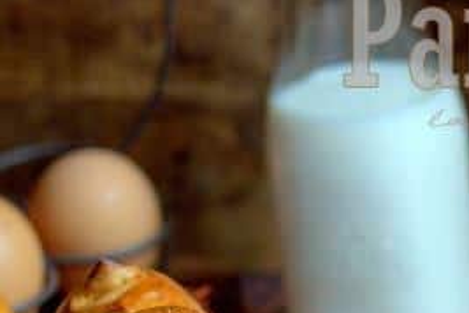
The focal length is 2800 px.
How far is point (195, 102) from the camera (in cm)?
113.5
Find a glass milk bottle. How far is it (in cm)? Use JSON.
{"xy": [367, 153], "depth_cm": 99.4}
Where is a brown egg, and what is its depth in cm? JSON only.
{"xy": [95, 211], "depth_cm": 104.4}
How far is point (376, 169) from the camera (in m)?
1.00
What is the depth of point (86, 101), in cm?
114.6
